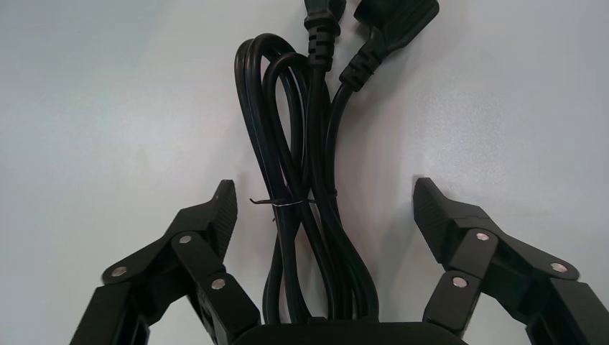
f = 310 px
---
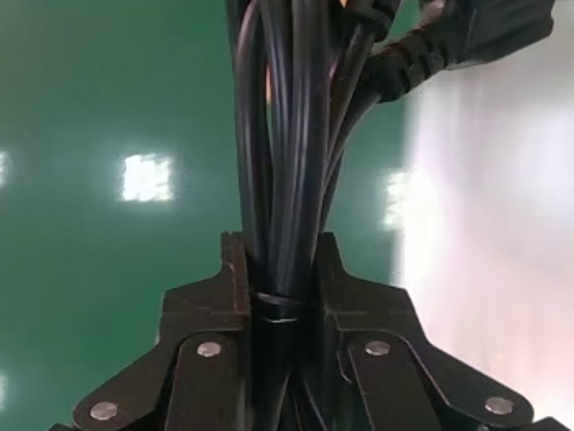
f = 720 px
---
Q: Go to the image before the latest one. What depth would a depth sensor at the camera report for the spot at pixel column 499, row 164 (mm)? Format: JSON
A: {"value_mm": 147}
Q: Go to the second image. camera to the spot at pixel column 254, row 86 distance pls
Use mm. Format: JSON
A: {"value_mm": 150}
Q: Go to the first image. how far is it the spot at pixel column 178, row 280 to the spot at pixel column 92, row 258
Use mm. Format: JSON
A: {"value_mm": 108}
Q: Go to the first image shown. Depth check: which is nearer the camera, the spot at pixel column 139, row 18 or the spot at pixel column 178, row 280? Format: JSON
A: {"value": "spot at pixel column 178, row 280"}
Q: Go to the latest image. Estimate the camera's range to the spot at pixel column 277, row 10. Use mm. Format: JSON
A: {"value_mm": 143}
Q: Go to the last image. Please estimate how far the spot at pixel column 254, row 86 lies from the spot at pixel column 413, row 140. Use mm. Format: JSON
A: {"value_mm": 181}
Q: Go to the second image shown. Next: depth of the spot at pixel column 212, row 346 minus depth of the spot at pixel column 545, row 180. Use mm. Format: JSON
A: {"value_mm": -170}
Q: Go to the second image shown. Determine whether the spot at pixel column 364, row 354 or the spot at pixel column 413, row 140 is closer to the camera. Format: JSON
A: {"value": "spot at pixel column 364, row 354"}
